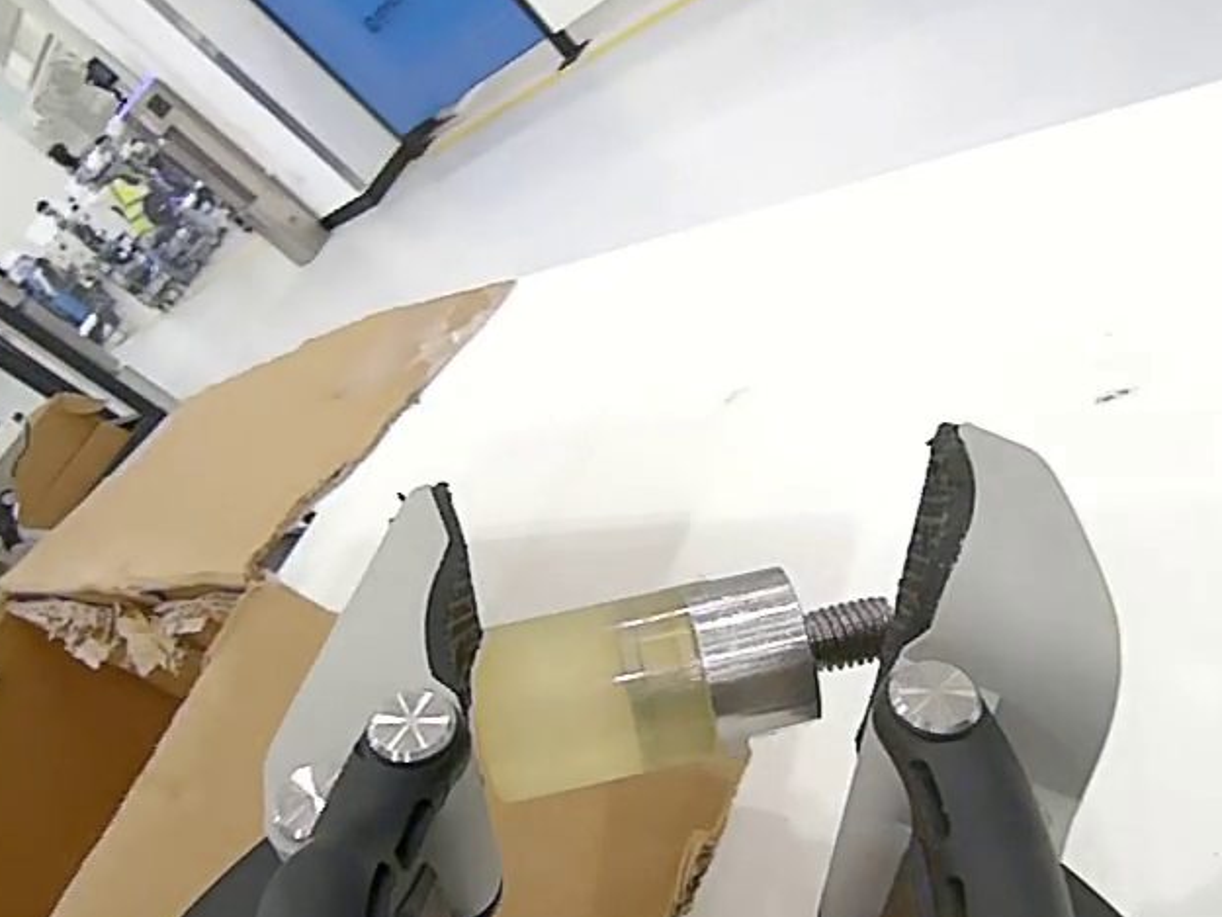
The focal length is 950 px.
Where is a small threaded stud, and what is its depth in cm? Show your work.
Pixel: (679, 675)
Endpoints: (663, 591), (701, 763)
Apparent size = √((701 - 663)² + (763 - 591)²) = 176 px
Real size ≈ 2.3 cm
Depth = focal length · real size / apparent size = 950 · 2.3 / 176 = 12.4 cm
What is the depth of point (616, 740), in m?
0.12
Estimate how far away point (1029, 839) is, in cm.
7.5
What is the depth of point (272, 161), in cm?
439.1
